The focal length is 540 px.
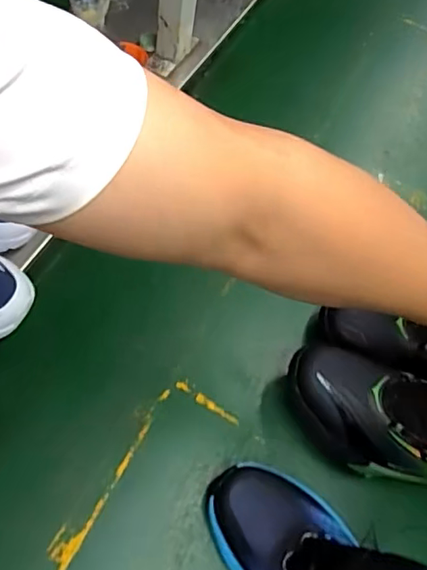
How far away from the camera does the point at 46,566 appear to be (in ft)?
1.801

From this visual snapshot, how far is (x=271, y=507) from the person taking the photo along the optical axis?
512mm

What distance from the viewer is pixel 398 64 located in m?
0.878

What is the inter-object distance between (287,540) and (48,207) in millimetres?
386

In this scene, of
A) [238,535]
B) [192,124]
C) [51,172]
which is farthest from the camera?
[238,535]

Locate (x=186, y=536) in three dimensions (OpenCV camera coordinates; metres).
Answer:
(-0.030, 0.222, 0.540)

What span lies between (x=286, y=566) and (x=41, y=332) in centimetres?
33.4

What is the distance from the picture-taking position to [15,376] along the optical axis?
59.8 centimetres

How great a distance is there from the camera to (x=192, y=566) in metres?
0.531

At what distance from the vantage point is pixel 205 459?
56.9 cm

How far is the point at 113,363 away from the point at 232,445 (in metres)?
0.160

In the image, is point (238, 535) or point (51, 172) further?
point (238, 535)

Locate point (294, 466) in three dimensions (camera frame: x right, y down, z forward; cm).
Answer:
(7.4, 17.1, 58.5)

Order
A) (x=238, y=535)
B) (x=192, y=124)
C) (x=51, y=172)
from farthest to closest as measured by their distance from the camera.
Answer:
(x=238, y=535) → (x=192, y=124) → (x=51, y=172)

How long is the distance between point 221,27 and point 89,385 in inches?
23.00

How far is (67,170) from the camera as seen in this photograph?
0.671 feet

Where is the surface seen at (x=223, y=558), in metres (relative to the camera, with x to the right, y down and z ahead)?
(0.003, 0.232, 0.524)

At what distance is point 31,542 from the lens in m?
0.556

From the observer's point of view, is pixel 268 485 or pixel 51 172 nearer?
pixel 51 172

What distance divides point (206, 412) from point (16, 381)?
208 mm

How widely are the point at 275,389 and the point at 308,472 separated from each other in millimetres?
86

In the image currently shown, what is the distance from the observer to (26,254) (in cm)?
59.5
